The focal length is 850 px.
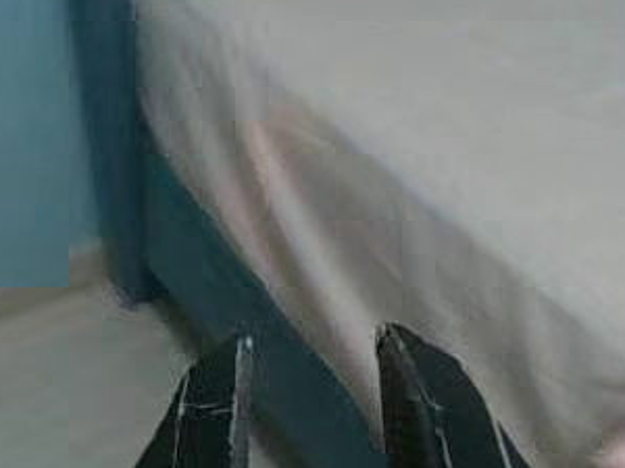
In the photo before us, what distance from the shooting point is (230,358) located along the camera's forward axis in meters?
0.10

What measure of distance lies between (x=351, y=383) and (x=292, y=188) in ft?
0.53

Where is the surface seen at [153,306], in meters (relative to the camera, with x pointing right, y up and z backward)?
(-0.225, -0.103, -1.191)

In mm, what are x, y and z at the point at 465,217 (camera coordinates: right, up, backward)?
(99, 11, -572)

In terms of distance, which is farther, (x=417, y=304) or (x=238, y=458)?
(x=417, y=304)

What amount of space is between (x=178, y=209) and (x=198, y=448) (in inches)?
32.81

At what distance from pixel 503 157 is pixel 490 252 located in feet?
0.30

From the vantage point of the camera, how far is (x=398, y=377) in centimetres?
9.8

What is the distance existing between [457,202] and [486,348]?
0.321 feet

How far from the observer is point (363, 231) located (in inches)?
25.03

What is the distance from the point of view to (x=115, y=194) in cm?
101.3

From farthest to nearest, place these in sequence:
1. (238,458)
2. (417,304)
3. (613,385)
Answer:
(417,304) → (613,385) → (238,458)

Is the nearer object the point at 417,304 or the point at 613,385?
the point at 613,385

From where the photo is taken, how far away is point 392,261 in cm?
61.5

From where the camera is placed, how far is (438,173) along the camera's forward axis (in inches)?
23.72

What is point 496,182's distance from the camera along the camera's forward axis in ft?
1.92

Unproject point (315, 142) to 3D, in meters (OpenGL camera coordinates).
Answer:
(0.002, 0.071, -0.672)

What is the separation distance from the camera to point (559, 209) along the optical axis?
0.57 metres

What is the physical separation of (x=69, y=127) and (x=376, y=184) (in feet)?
1.81

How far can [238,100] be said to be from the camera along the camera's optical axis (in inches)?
28.83

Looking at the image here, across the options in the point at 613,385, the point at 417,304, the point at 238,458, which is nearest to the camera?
the point at 238,458

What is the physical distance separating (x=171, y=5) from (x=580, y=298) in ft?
1.63
